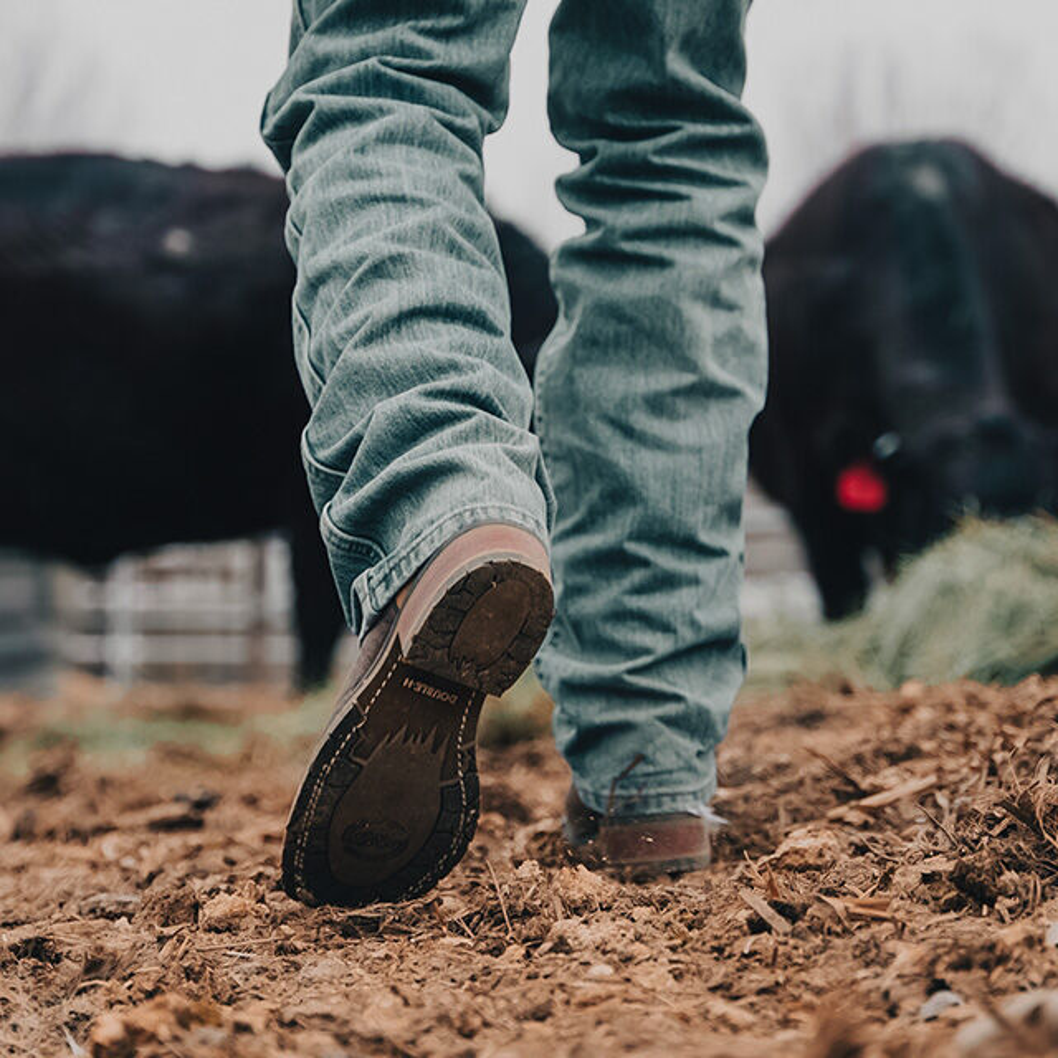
the boot sole at (412, 741) width: 0.1m
max dimension of the boot sole at (412, 741): 0.3m
